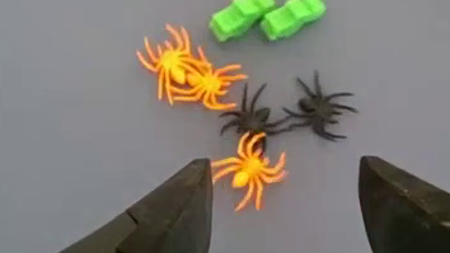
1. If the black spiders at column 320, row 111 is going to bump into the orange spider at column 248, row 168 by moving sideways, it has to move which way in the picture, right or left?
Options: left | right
left
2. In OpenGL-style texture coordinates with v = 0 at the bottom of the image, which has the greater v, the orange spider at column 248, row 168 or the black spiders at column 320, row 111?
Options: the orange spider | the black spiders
the black spiders
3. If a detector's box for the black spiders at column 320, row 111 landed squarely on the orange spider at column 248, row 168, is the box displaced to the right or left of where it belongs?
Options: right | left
left
